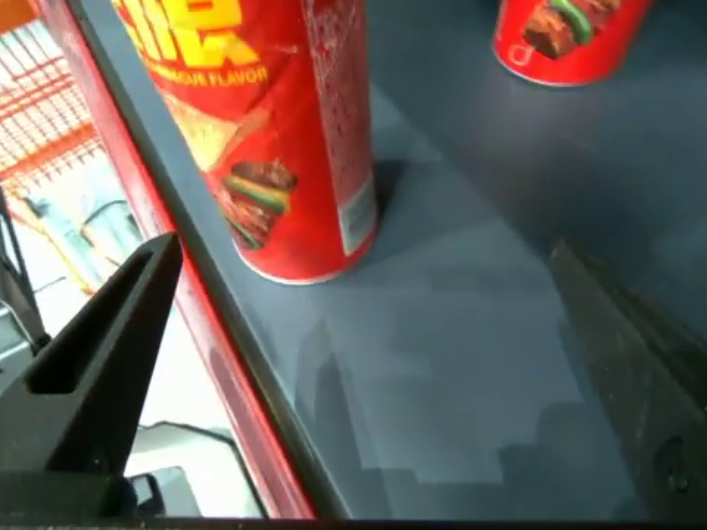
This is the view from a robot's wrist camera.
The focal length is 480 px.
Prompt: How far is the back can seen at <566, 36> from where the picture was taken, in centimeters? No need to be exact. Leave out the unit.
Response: 24

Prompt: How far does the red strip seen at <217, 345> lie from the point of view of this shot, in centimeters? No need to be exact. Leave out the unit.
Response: 20

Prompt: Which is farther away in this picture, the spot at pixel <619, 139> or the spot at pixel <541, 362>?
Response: spot at pixel <619, 139>

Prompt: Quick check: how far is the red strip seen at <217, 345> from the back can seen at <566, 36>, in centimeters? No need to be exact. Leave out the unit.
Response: 23

